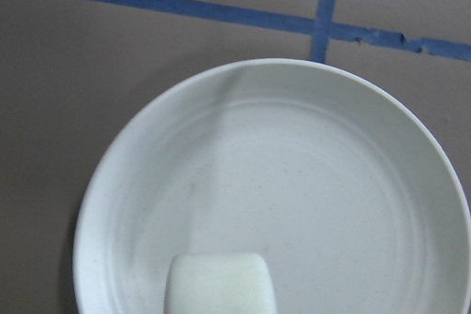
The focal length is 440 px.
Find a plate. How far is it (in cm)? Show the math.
Position in the image: (288, 161)
Edge pixels: (80, 211), (468, 211)
Size in the image = 468 - 80 = 388 px
True size ~ 19.8 cm
Distance = focal length * true size / size in the image = 440 * 19.8 / 388 = 22.5 cm
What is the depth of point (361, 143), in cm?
24.2
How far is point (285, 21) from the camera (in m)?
0.26
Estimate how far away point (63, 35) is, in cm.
25.4
